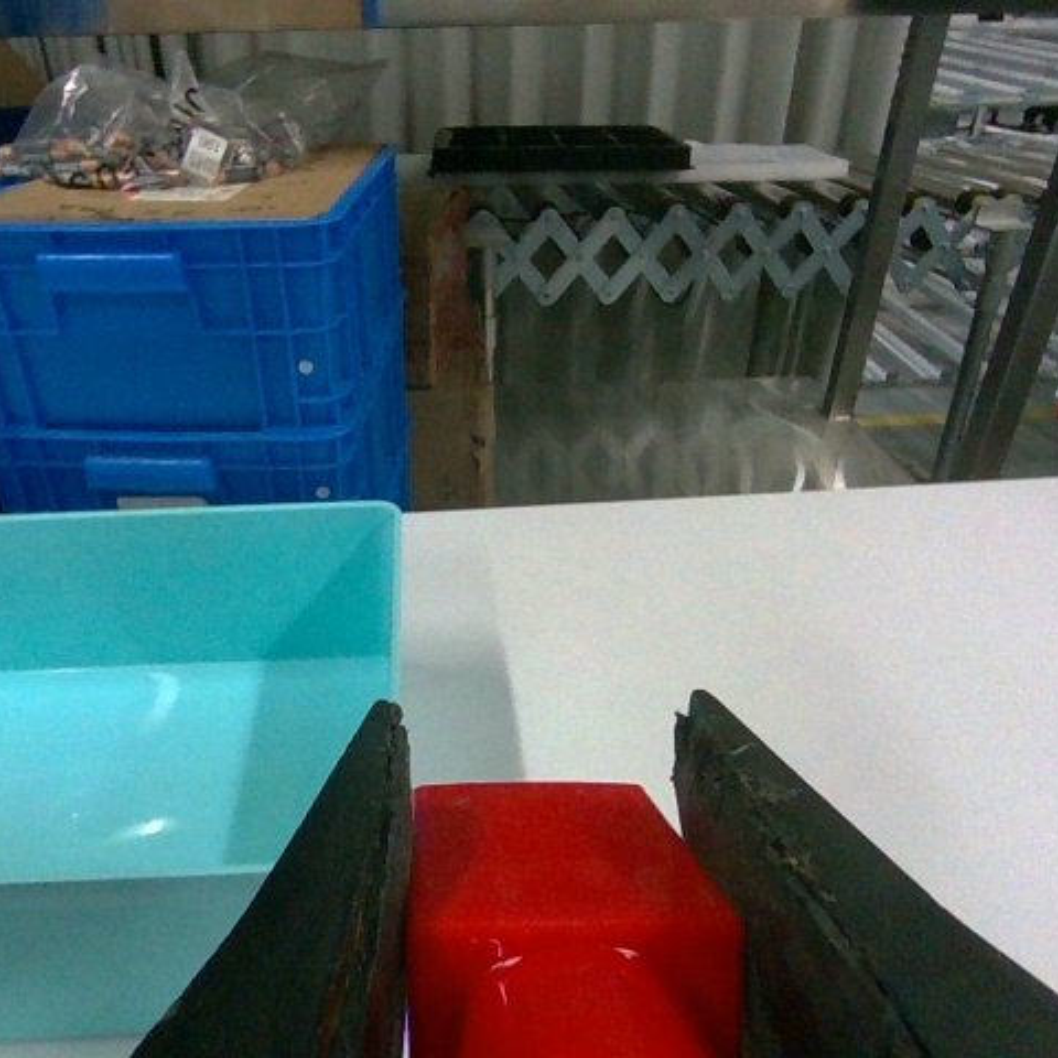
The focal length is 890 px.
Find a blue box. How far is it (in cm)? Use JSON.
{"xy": [206, 325], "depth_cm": 64.8}
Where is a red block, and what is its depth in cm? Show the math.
Pixel: (574, 931)
Edge pixels: (411, 920), (739, 920)
Span in the image = 739 - 411 = 328 px
Actual span: about 2.9 cm
Depth = focal length * actual span / span in the image = 890 * 2.9 / 328 = 7.9 cm
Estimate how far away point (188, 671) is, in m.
0.508
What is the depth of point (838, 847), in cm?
7.2
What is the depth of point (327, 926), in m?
0.065
